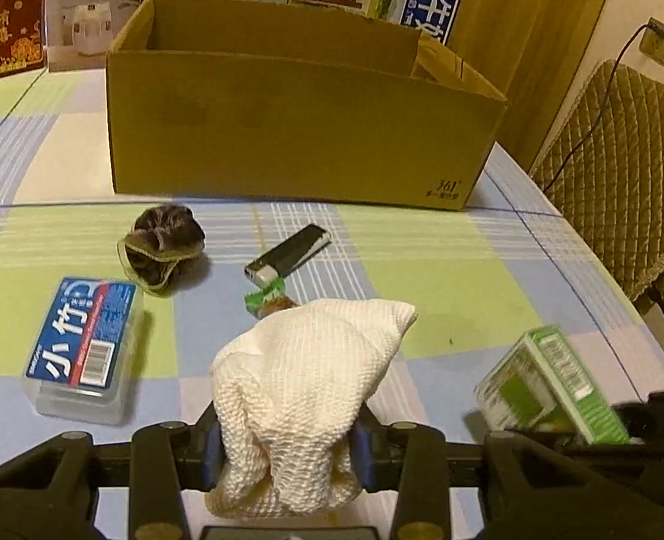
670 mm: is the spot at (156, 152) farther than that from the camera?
no
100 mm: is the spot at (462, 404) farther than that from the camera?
yes
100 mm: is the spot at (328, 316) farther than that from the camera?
yes
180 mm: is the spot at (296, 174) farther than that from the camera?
yes
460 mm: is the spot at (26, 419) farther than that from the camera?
no
